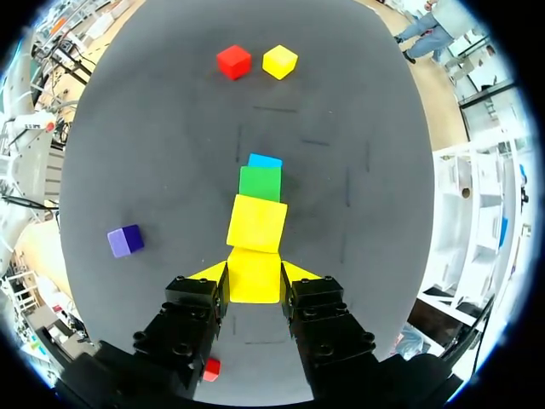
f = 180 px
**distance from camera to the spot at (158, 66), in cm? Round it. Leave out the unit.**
18

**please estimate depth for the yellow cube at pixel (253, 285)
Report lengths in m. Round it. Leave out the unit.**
0.09

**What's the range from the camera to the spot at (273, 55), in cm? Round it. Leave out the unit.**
16

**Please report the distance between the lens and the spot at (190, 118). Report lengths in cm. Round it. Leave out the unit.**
18

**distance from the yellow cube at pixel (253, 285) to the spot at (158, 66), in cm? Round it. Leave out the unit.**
30

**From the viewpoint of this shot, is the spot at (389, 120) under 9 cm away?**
No

